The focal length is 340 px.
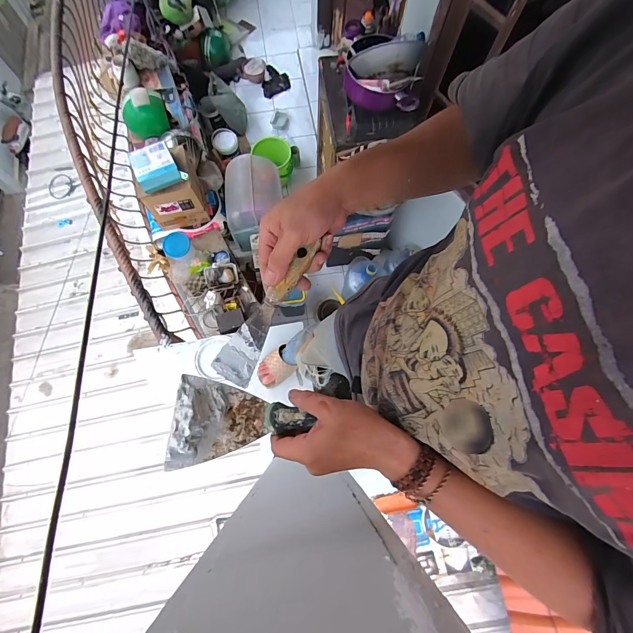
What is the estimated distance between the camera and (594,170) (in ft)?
0.59

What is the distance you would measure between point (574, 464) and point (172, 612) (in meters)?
0.29

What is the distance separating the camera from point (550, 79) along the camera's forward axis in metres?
0.22

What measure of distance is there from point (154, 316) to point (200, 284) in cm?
54.6

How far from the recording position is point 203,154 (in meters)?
2.09

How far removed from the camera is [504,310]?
22.6cm

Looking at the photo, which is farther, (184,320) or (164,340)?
(184,320)

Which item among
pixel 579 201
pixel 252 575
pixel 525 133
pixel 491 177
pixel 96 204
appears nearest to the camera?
pixel 579 201

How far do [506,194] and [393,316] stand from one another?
161 mm

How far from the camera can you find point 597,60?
19.6 cm

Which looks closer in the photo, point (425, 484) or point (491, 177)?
point (491, 177)

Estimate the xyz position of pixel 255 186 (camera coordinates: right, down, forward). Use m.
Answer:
(-0.354, -0.749, 1.961)

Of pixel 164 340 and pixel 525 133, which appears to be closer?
pixel 525 133

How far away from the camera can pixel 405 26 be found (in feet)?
4.30

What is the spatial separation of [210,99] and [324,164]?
4.000ft

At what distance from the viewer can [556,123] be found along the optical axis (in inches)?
7.89

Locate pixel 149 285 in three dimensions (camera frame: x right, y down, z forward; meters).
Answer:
(-1.058, -0.198, 2.154)

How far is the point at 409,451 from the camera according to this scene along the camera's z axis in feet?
0.99

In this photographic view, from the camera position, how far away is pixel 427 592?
0.21 metres

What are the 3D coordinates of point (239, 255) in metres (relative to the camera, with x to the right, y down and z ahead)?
(-0.540, -0.428, 2.374)

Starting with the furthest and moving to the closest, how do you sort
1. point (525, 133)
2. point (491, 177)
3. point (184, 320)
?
1. point (184, 320)
2. point (491, 177)
3. point (525, 133)

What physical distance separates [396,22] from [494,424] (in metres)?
1.57

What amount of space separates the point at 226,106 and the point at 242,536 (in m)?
2.65
